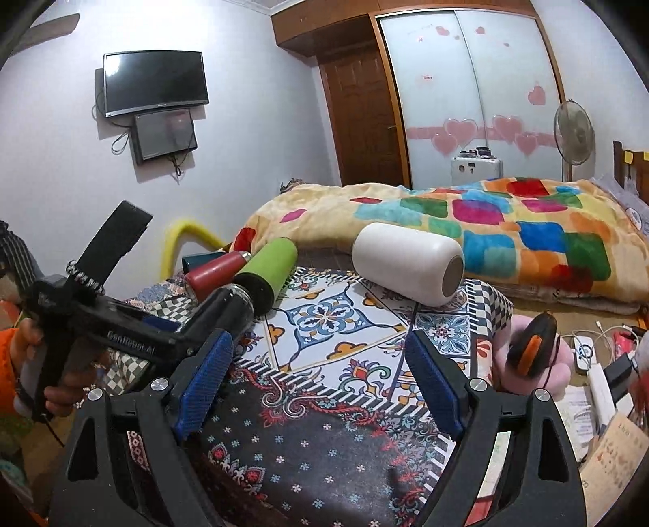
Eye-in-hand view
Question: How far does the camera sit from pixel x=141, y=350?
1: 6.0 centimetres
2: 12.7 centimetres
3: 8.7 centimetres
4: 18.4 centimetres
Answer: 2

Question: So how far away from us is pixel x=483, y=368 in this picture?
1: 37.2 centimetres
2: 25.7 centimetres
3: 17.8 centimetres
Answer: 3

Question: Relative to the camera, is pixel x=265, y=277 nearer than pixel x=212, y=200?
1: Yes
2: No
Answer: 1

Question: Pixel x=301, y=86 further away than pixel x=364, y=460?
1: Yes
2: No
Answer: 1

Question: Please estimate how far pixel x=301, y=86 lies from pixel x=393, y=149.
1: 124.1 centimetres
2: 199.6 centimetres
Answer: 1

